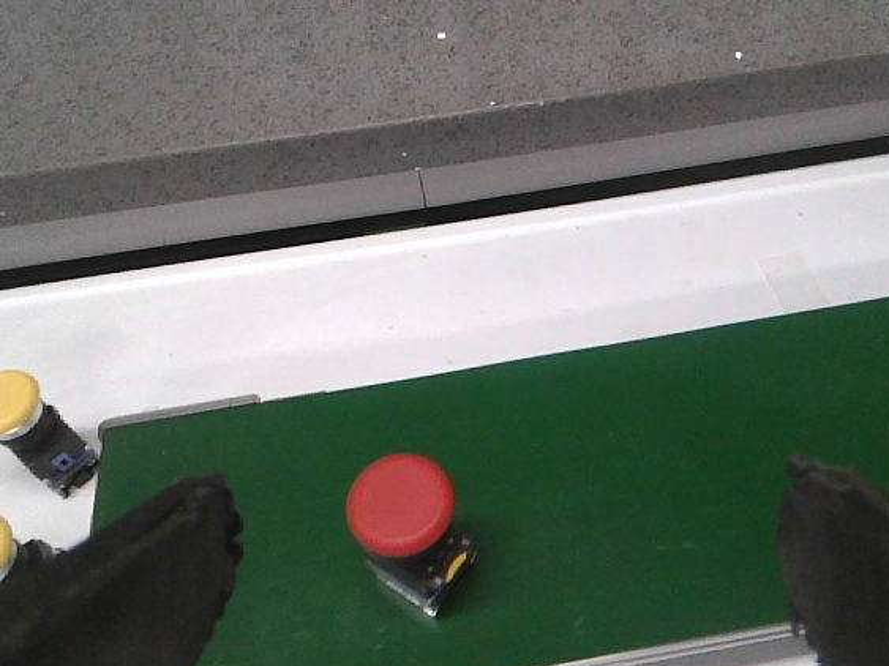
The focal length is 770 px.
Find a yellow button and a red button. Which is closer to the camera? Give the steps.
Yellow button: pixel (19, 387), depth ≈ 38.6 cm
Red button: pixel (401, 501), depth ≈ 29.1 cm
Comparison: 29.1 < 38.6
Closer to the camera: red button
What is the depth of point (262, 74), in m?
0.49
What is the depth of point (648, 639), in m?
0.31
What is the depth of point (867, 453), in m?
0.35
